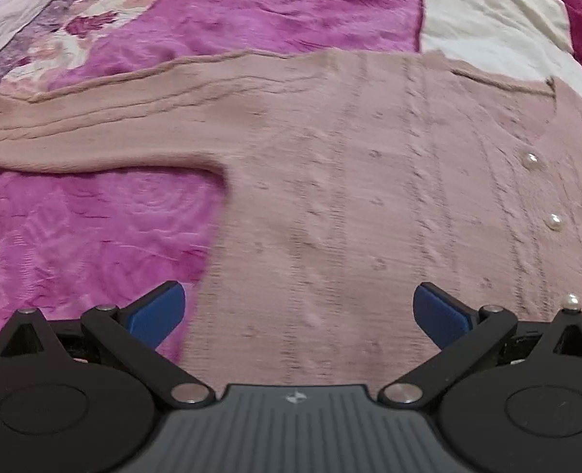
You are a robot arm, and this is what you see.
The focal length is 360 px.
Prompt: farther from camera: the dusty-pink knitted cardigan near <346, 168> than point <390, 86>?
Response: no

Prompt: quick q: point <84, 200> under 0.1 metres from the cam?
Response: no

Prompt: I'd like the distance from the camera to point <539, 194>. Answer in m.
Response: The depth is 0.235 metres.

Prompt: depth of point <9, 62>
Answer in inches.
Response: It's roughly 14.5 inches from the lens.

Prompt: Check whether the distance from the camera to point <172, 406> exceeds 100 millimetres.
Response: no

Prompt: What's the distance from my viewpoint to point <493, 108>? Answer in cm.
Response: Approximately 30.2 centimetres.

